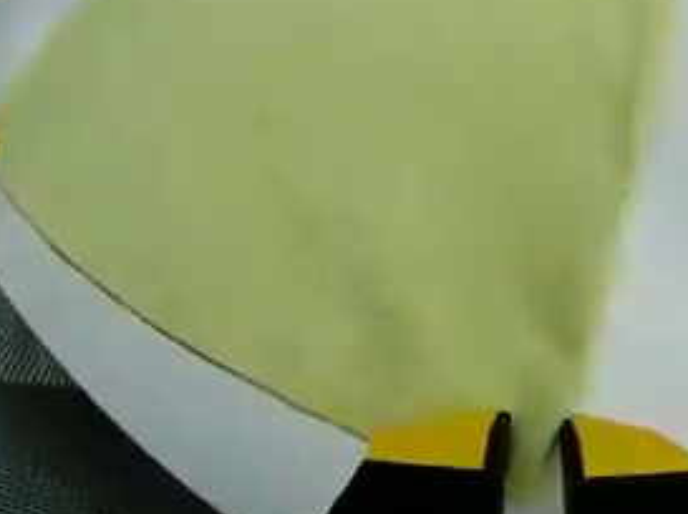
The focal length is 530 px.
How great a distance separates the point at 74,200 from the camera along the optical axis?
0.223 m

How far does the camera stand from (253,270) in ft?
0.555

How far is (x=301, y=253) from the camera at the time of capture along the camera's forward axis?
0.164m

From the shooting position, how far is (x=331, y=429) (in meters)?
0.141

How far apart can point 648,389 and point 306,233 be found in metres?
0.108

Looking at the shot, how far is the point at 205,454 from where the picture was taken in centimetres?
15.4

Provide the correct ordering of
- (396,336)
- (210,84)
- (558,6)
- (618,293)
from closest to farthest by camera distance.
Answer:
(618,293) → (396,336) → (558,6) → (210,84)

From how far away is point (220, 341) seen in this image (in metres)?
0.165

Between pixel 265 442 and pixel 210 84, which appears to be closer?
pixel 265 442

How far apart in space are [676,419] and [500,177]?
8.4 cm

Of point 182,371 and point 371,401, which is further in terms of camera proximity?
point 182,371

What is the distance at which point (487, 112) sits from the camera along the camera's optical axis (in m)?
0.157

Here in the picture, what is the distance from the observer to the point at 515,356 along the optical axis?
0.128 meters

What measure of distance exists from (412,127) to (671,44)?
3.67 inches

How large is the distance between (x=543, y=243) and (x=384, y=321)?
4.8 cm

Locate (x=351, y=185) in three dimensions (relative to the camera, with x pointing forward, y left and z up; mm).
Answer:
(166, -2, 22)

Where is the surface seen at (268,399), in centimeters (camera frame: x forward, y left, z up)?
(15.2, 2.4, -4.1)

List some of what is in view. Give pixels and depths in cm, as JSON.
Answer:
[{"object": "hem", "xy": [263, 379], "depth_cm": 15.4}]
